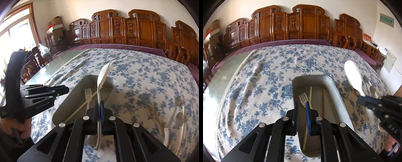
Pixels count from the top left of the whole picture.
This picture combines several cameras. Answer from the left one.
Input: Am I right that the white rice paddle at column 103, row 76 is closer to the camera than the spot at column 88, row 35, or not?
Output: yes
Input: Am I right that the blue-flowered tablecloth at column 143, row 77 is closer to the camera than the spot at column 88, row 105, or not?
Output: no
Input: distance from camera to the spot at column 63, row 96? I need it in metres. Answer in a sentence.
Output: The distance from the camera to the spot at column 63, row 96 is 0.300 metres.
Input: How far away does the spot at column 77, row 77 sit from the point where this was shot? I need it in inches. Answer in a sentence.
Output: The z-distance from the camera to the spot at column 77, row 77 is 14.9 inches.
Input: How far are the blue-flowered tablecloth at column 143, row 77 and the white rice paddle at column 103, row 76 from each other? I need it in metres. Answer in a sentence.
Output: A straight line from the blue-flowered tablecloth at column 143, row 77 to the white rice paddle at column 103, row 76 would be 0.251 metres long.
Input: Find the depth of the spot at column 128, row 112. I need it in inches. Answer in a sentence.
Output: The range from the camera to the spot at column 128, row 112 is 8.0 inches.
